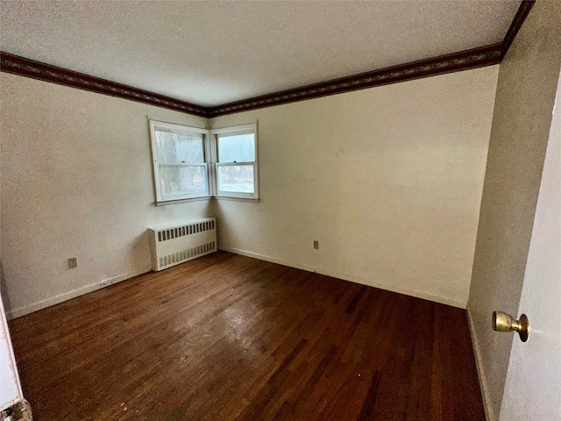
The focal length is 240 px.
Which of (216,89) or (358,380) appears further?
(216,89)

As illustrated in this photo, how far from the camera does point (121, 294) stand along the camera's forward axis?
269 centimetres

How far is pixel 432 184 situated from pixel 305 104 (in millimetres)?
1740

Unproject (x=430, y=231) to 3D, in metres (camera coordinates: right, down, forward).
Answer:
(1.54, 0.22, 2.42)

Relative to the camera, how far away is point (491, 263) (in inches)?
63.7

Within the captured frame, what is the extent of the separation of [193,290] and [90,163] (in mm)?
1843

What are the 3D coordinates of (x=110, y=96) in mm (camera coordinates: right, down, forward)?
(-1974, -1321, 2746)

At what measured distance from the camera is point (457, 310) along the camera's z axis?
233 cm

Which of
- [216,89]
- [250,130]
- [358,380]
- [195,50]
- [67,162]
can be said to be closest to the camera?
[358,380]

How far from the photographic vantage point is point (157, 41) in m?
1.89

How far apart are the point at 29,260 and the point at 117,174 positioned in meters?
1.19

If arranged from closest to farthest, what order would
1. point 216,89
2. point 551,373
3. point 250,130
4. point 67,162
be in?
point 551,373 → point 67,162 → point 216,89 → point 250,130

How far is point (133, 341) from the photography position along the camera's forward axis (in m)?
1.94

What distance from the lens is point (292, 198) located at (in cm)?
329

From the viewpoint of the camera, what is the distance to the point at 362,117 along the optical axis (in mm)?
2648

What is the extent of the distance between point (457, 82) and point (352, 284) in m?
2.32

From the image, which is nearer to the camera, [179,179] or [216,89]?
[216,89]

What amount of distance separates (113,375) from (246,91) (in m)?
3.17

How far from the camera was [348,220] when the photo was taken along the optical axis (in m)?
2.89

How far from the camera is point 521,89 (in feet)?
4.46

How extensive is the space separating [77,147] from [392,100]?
3.38m

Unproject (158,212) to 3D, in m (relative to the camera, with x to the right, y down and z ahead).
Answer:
(-1.75, 0.03, 3.38)

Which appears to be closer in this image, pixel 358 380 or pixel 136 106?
pixel 358 380
